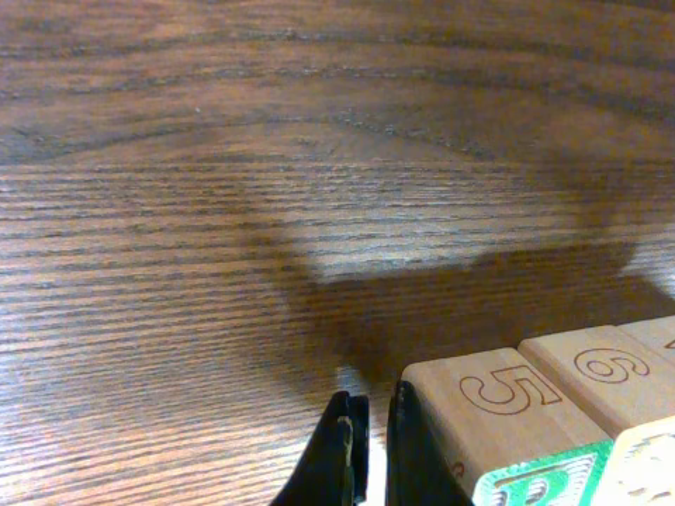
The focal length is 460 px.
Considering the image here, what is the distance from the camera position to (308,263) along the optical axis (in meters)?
0.084

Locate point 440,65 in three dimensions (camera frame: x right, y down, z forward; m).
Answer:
(0.018, -0.032, 0.076)

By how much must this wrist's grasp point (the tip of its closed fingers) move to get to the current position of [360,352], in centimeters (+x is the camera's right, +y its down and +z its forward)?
(0.1, -1.3, 0.1)

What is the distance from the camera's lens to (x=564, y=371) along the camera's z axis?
98mm

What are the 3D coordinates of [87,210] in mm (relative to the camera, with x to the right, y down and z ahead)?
(-37, -6, 70)

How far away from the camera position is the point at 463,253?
9.3cm

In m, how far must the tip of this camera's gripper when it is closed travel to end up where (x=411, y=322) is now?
0.023

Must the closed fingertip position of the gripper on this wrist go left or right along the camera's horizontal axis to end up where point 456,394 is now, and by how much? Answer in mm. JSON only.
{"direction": "right", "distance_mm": 20}

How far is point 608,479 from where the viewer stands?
0.088m

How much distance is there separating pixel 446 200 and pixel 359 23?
0.035 metres

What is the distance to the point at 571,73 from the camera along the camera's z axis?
0.084 metres

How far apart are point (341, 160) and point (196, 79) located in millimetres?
26

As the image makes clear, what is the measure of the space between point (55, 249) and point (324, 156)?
0.144ft

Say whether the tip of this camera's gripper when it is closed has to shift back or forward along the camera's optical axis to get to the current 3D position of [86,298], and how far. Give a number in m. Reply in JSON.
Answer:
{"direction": "back", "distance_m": 0.020}

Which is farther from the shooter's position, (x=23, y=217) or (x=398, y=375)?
(x=398, y=375)

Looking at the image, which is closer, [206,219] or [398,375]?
[206,219]

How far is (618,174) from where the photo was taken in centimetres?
9.7

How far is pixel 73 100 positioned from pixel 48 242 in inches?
0.85

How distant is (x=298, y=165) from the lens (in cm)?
7.6

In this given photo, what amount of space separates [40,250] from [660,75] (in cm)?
11.9

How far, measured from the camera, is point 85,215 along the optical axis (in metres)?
0.070

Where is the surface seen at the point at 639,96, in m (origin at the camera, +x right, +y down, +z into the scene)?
(0.062, -0.032, 0.090)

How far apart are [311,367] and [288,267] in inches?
0.92

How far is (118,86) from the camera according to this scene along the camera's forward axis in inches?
2.56
